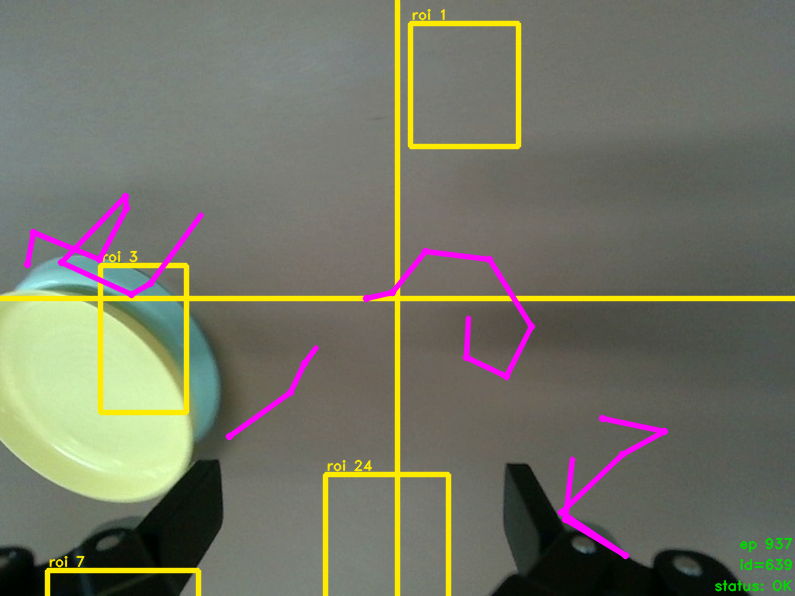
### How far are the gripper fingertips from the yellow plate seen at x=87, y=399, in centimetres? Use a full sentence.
Distance from the claw tips to the yellow plate seen at x=87, y=399 is estimated at 31.2 cm.

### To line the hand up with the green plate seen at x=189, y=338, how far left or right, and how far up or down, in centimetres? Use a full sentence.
The lateral and vertical move bringing the gripper in line with the green plate seen at x=189, y=338 is 14.2 cm to the left and 1.0 cm up.

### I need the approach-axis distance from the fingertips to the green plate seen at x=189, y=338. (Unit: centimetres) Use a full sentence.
Projected onto the approach axis, the distance from the fingertips to the green plate seen at x=189, y=338 comes to 19.0 cm.

